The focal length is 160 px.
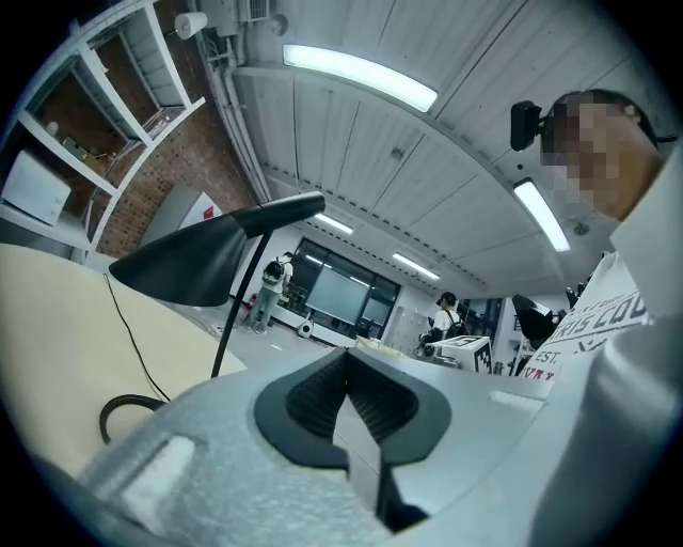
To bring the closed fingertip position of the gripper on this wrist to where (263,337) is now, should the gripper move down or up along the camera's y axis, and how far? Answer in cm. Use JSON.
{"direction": "down", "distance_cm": 123.6}

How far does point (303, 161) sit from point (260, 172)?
31.47 inches

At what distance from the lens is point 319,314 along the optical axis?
4.54m

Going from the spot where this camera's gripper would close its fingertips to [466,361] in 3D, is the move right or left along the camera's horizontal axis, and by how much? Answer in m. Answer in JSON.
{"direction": "right", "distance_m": 0.155}

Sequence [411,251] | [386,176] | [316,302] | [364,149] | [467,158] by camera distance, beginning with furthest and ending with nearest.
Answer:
[316,302] > [411,251] > [386,176] > [364,149] > [467,158]

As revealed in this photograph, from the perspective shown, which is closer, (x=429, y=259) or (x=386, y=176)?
(x=386, y=176)

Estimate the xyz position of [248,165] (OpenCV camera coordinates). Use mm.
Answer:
(-1616, -1789, 2240)

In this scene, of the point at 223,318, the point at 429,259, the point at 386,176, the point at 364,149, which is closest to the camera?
the point at 364,149

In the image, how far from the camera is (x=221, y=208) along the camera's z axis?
242.2cm

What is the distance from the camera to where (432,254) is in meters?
3.04

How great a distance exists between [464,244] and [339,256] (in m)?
3.35

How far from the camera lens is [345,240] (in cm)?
463.9

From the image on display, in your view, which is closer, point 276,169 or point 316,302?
point 276,169

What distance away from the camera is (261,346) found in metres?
2.34

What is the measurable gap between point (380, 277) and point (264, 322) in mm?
3487

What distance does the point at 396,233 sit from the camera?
2977 mm

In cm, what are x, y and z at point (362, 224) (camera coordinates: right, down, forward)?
(43.6, -98.1, 345.5)

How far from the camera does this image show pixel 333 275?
15.682 feet

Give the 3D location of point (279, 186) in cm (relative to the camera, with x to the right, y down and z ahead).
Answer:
(-144.9, -189.8, 330.3)

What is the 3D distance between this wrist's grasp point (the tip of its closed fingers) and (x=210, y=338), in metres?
0.73

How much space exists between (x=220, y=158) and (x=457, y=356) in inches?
124.78

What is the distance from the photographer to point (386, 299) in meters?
4.84

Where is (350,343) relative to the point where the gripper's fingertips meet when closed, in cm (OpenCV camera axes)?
(22.7, 211.3, 433.7)

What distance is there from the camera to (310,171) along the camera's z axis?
98.75 inches

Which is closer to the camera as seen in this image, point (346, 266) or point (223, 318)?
point (223, 318)

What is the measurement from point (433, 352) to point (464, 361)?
5.7 cm

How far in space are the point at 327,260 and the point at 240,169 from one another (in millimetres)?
3221
